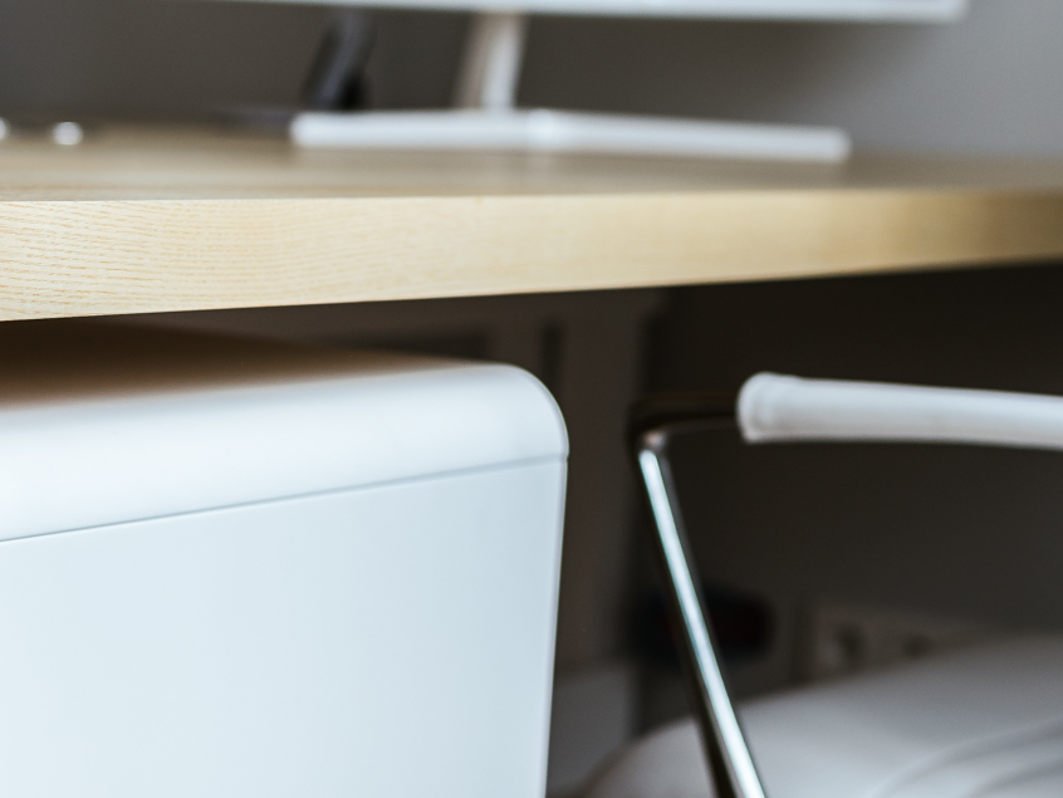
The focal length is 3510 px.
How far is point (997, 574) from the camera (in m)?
2.650
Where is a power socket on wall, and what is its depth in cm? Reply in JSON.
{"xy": [875, 636], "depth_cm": 273.7}
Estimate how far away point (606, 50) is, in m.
2.742
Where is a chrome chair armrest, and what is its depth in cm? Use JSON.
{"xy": [708, 666], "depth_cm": 180.2}
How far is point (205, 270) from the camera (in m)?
1.484
